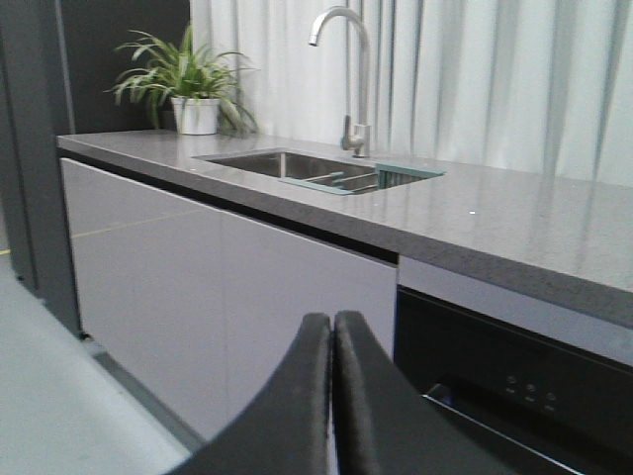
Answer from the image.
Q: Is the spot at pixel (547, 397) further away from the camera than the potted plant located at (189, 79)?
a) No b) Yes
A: a
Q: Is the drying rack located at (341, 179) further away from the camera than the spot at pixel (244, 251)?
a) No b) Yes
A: b
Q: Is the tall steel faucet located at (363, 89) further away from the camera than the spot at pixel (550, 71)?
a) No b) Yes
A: b
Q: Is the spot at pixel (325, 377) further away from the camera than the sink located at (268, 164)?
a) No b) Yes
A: a
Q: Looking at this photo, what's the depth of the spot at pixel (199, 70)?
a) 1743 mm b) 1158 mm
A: a
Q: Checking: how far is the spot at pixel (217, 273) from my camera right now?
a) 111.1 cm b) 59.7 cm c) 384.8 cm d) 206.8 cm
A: a
